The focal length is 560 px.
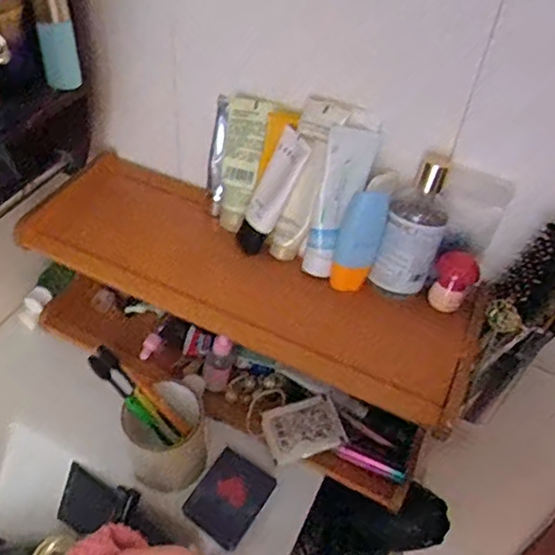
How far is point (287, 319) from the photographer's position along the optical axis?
56.2 centimetres

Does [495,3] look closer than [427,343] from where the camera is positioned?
Yes

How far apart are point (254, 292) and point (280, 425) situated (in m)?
0.17

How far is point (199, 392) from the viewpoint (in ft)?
2.17

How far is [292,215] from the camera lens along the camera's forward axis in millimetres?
591

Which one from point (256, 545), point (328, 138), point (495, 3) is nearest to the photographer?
point (495, 3)

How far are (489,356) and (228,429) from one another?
11.15 inches

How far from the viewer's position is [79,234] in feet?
1.99

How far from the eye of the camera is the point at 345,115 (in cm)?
54.0

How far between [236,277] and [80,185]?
9.55 inches

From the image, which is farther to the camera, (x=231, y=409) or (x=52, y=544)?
(x=231, y=409)

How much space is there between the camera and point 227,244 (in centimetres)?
62.9

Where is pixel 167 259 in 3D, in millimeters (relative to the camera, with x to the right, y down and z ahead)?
(-120, -19, 602)

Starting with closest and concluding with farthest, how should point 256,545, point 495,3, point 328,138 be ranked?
point 495,3, point 328,138, point 256,545

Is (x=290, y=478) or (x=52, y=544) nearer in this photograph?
(x=52, y=544)

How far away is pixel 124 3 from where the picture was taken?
0.57 meters

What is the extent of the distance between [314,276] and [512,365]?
201mm

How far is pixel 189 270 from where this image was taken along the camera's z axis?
592mm

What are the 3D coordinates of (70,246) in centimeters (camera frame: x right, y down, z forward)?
(-22.7, -3.4, 59.4)

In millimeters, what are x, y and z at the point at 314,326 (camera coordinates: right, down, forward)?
(34, 47, 559)

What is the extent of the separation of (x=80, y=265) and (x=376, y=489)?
0.39 metres

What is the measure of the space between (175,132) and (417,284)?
32.2cm

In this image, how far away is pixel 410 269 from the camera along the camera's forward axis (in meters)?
0.57
